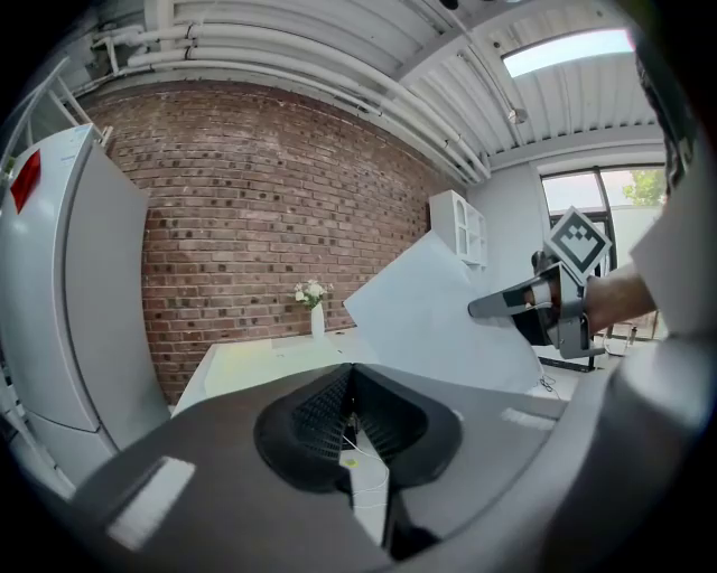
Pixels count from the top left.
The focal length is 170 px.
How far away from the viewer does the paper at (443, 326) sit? about 211 millimeters
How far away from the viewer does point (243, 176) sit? about 760 millimeters
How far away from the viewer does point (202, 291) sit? about 688 millimeters
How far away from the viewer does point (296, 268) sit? about 959 millimeters
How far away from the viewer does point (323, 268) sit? about 1051 millimeters
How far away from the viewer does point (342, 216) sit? about 1110 millimeters
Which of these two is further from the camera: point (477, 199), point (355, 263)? point (477, 199)
